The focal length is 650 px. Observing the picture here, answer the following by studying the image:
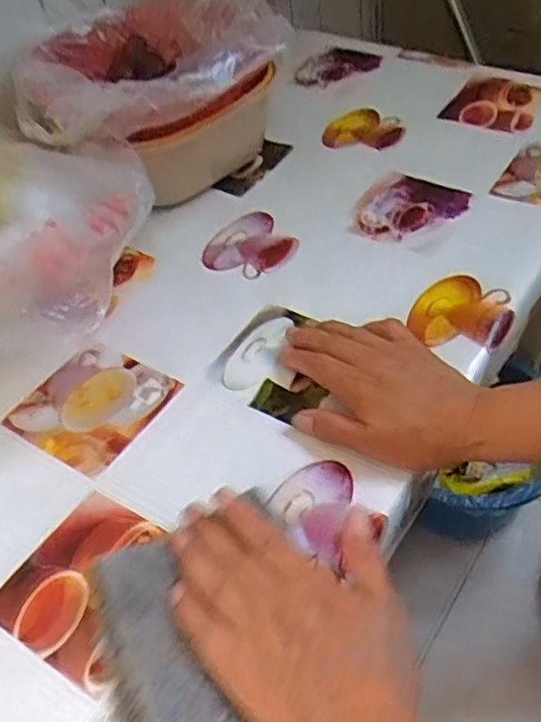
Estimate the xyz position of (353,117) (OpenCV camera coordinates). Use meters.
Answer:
(0.093, -0.267, 0.736)

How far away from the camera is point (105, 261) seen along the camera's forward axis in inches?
17.89

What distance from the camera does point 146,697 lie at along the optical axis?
329 millimetres

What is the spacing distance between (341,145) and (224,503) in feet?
1.501

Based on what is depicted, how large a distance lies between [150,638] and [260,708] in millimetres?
75

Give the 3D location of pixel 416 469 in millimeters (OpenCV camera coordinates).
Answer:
(95, 70, 415)

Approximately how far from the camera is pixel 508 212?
0.611 m

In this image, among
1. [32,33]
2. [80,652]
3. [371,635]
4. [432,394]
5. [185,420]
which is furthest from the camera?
[32,33]

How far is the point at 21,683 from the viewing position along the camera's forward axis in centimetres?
36.5

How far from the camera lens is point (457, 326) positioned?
506 mm

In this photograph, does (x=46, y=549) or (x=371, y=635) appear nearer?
(x=371, y=635)

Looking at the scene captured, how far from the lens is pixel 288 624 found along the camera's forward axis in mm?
329

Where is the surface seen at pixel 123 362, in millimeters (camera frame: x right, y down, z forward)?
(-117, 2, 529)

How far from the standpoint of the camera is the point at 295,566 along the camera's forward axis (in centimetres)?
35.7

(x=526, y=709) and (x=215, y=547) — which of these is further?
(x=526, y=709)

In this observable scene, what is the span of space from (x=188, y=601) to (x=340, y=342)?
21.0 cm

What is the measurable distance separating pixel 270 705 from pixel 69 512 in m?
0.194

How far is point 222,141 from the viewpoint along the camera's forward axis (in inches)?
26.50

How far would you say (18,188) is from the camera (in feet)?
1.658

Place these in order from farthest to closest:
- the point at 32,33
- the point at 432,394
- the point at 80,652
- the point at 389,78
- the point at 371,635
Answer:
the point at 389,78, the point at 32,33, the point at 432,394, the point at 80,652, the point at 371,635

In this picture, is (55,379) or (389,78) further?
(389,78)

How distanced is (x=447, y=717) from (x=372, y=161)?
0.685 meters

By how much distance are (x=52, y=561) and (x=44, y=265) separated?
0.197m
